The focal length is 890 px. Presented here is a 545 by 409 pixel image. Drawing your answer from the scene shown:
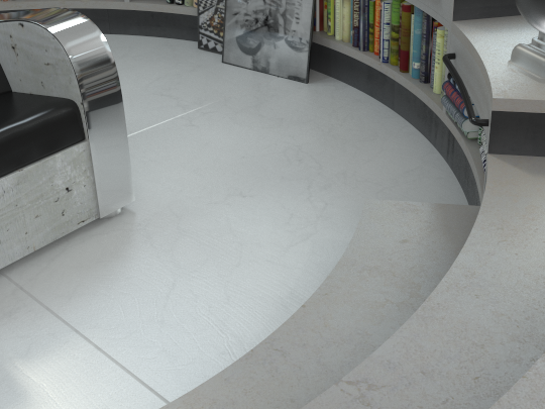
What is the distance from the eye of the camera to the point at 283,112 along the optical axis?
367 centimetres

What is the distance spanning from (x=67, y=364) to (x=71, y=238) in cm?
62

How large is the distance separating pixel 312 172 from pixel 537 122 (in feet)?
3.15

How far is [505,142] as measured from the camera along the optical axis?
2521mm

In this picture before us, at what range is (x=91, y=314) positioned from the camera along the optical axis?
2.53m

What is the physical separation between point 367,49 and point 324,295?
5.78 ft

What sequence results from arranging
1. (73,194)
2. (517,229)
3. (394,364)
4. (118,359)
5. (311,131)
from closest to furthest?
(394,364) → (517,229) → (118,359) → (73,194) → (311,131)

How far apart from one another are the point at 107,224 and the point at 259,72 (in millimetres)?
1393

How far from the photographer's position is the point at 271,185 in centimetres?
314

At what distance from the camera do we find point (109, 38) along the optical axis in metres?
4.52

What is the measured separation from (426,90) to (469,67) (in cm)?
52

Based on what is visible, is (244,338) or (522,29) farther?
(522,29)

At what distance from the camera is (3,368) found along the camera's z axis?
7.68 feet

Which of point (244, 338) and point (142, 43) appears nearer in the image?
point (244, 338)

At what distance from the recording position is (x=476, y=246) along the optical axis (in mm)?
2132

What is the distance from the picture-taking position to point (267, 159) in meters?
3.32

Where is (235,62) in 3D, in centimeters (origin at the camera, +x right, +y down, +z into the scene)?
(-17, -66, 414)

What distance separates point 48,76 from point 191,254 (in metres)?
0.71

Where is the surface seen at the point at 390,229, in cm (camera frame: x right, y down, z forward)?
(33, 7, 254)

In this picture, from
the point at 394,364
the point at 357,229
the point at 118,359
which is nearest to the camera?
the point at 394,364

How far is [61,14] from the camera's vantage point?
2769 mm

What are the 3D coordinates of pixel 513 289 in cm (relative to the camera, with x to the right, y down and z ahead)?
(53, 19, 198)

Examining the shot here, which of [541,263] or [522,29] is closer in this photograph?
[541,263]
